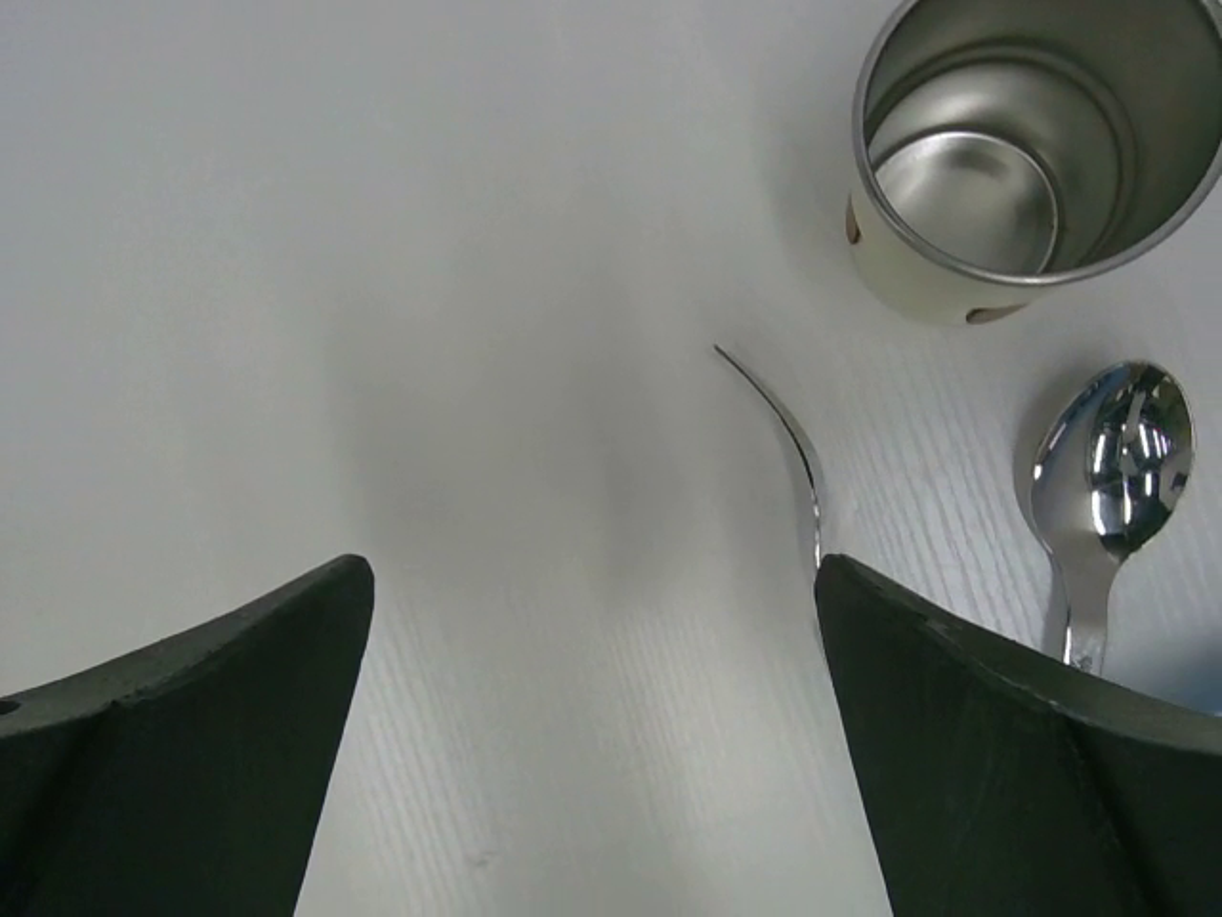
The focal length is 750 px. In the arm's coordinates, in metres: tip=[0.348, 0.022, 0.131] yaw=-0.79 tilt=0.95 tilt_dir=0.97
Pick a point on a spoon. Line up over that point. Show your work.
Spoon: at (1114, 459)
Going straight down, the gripper lands at: (675, 540)
Error right in the picture ≈ 0.129 m
Error up in the picture ≈ 0.026 m
Picture right, in the arm's axes = (cos(yaw), sin(yaw)) = (cos(-0.79), sin(-0.79)) = (0.704, -0.710)
Picture up, in the arm's axes = (-sin(yaw), cos(yaw)) = (0.710, 0.704)
Move = error right × picture right + error up × picture up = 0.129 × (0.704, -0.710) + 0.026 × (0.710, 0.704) = (0.109, -0.073) m
Goal = tip + move = (0.348, 0.022) + (0.109, -0.073) = (0.457, -0.051) m
Distance to move = √(0.109² + (-0.073)²) = 0.131 m
Lined up already (within 0.02 m)? 0.131 ≥ 0.02, so no
